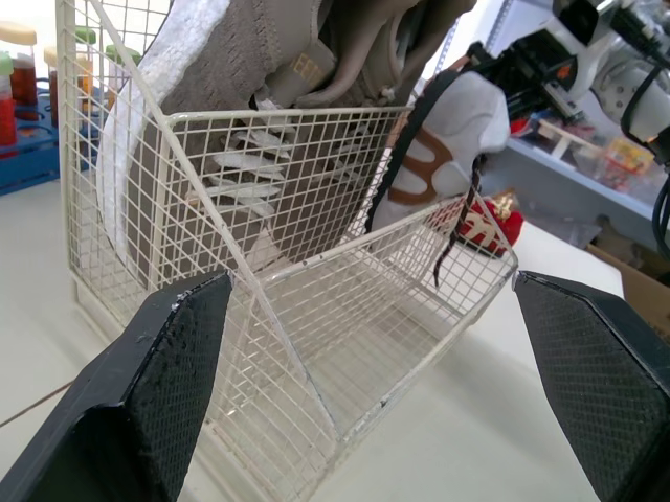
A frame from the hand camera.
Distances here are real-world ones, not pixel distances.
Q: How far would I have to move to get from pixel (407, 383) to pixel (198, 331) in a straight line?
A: 14.6 centimetres
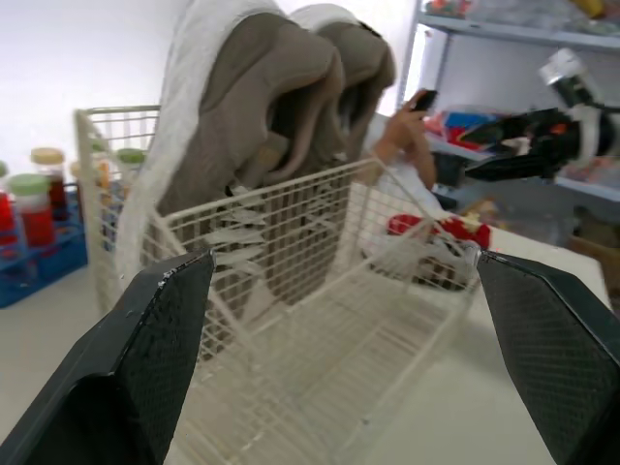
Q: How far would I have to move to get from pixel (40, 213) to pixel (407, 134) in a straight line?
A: 87.5 centimetres
